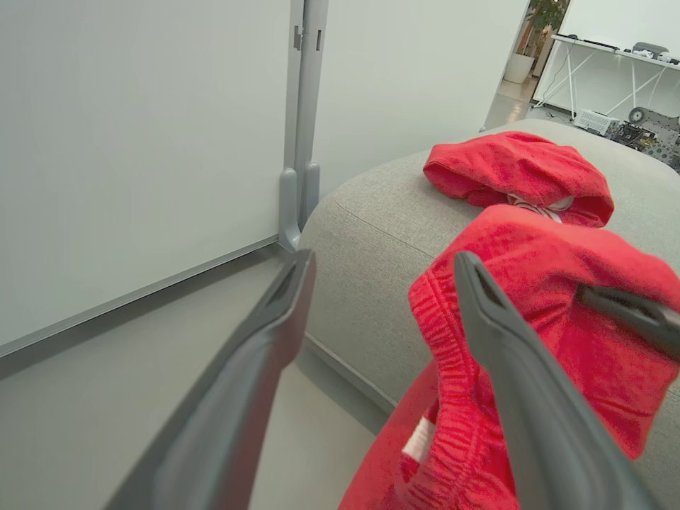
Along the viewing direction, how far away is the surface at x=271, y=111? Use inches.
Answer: Approx. 25.2in
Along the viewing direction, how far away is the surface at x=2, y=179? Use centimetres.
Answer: Approx. 41.8cm
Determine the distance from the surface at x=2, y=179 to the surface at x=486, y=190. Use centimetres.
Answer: Approx. 57.5cm
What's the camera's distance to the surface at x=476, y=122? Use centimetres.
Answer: Approx. 131.9cm
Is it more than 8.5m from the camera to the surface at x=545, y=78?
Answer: No
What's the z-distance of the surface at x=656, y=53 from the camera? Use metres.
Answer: Approx. 2.663m
